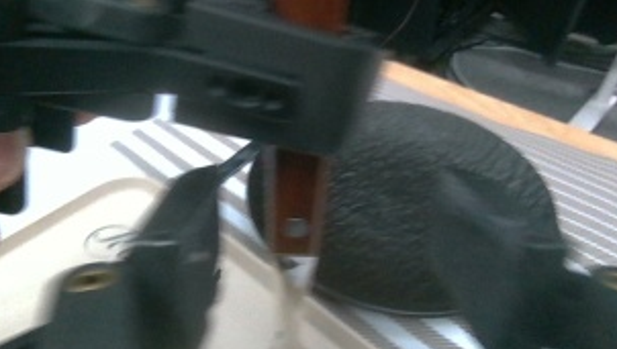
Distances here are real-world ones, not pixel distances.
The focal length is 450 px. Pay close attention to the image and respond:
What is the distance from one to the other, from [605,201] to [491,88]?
1.451 m

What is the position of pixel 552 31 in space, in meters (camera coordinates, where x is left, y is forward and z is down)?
(-0.833, 1.565, -0.490)

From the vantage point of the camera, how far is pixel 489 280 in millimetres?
76

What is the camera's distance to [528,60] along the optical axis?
6.005 ft

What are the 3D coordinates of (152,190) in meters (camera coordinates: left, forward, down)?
(0.118, 0.327, 0.012)

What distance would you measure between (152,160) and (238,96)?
0.318 metres

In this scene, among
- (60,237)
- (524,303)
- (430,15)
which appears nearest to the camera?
(524,303)

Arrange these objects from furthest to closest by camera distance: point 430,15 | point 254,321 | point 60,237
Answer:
point 430,15, point 60,237, point 254,321

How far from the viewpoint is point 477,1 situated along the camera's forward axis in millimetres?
1834

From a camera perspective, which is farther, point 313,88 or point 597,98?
point 597,98

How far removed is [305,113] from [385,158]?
0.950 ft

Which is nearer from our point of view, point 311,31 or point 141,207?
point 311,31

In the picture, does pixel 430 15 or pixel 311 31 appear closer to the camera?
pixel 311 31

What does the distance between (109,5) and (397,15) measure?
62.91 inches

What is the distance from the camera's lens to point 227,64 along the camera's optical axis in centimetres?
7.0

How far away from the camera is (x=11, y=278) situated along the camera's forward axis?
27.2cm

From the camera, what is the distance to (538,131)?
437mm

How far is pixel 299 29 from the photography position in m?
0.073

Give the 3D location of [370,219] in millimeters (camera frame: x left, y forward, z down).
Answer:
(-42, 308, 31)

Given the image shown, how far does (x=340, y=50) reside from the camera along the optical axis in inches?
2.93

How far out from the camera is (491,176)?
335mm

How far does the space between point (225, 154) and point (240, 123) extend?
304 millimetres

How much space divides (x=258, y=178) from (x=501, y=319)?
257mm
